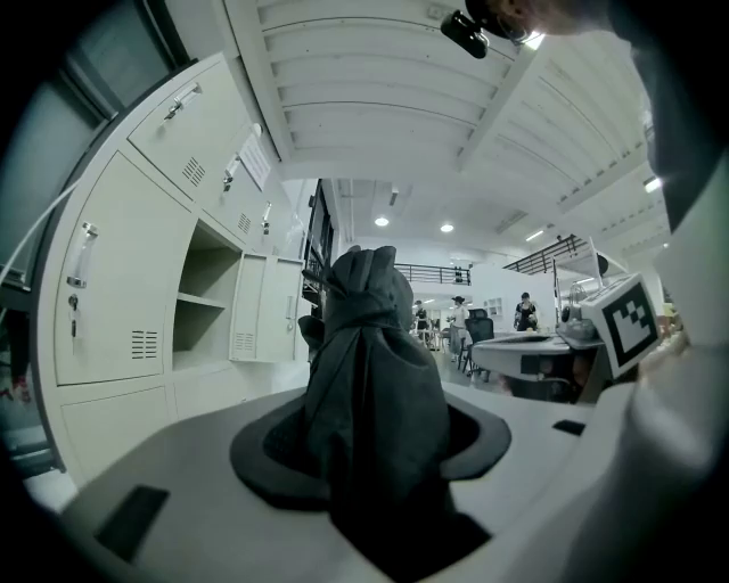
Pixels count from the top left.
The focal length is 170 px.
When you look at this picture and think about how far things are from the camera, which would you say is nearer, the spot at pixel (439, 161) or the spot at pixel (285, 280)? spot at pixel (285, 280)
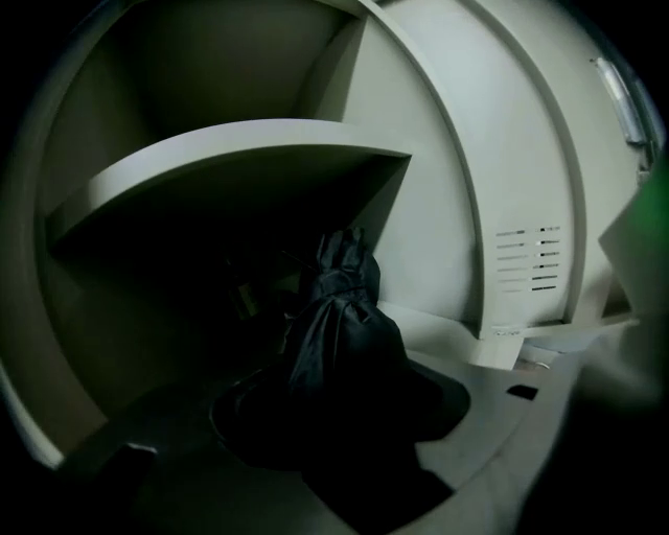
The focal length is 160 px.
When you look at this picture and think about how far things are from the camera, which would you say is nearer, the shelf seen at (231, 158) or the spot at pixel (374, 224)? shelf seen at (231, 158)
